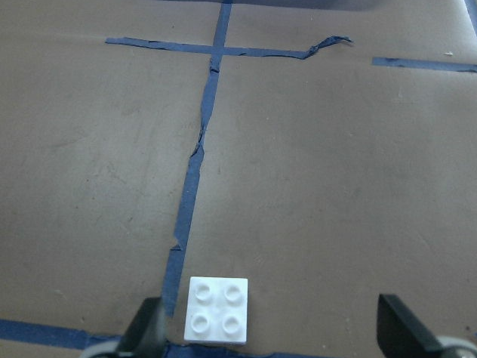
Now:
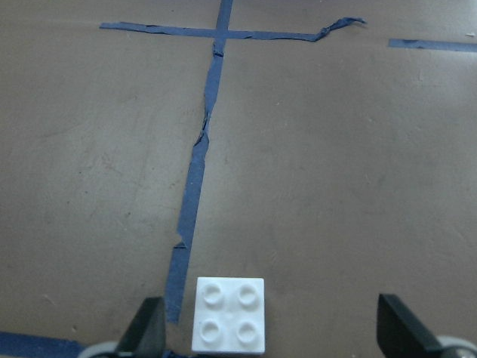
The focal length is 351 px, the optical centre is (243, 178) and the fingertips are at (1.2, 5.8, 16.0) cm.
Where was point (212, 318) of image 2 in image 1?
[202, 312]
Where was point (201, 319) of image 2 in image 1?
[193, 313]
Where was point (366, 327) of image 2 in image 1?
[335, 321]
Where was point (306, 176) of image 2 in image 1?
[291, 186]
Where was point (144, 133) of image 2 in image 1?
[145, 144]
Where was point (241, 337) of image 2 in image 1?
[227, 328]
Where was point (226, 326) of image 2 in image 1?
[214, 319]
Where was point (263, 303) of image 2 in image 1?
[246, 300]
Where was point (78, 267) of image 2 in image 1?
[86, 266]
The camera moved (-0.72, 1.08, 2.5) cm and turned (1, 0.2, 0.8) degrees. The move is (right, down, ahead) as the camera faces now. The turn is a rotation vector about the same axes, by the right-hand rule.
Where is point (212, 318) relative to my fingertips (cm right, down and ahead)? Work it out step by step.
In image 1: (202, 312)
Lens distortion: small
Corrected for the turn = (202, 312) rotated by (-1, -0.2, -0.8) degrees = (202, 320)
Shift in x = 202 − 212 = -10 px
Pixels from centre = 202 − 243 = -41 px
Depth = (focal length × move right − pixels from centre × move ahead) / shift = (351 × (-0.72) − (-41) × 2.5) / (-10) = (-252.72 − (-102.5)) / (-10) = -150.22 / (-10) = 15.0 cm
Right of the camera = (x − centre x) × depth / focal length = (212 − 243) × 15.0 / 351 = -1.3 cm
Down from the camera = (y − centre y) × depth / focal length = (318 − 178) × 15.0 / 351 = 6.0 cm
From the fingertips = (right, down, depth) − fingertips = (-1.3, 6.0, 15.0) − (1.2, 5.8, 16.0) = (-2.5, 0.2, -1.0) cm
Would closing now pinch that exact spot? maybe
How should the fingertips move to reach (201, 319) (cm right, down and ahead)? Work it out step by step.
In image 1: (193, 313)
Lens distortion: small
Corrected for the turn = (193, 313) rotated by (-1, -0.2, -0.8) degrees = (193, 321)
Shift in x = 193 − 201 = -8 px, too small to triangulate
Depth ≈ 15.9 cm
Right of the camera = (x − centre x) × depth / focal length = (201 − 243) × 15.9 / 351 = -1.9 cm
Down from the camera = (y − centre y) × depth / focal length = (319 − 178) × 15.9 / 351 = 6.4 cm
From the fingertips = (right, down, depth) − fingertips = (-1.9, 6.4, 15.9) − (1.2, 5.8, 16.0) = (-3.1, 0.6, -0.1) cm
Would closing now pinch that exact spot? maybe
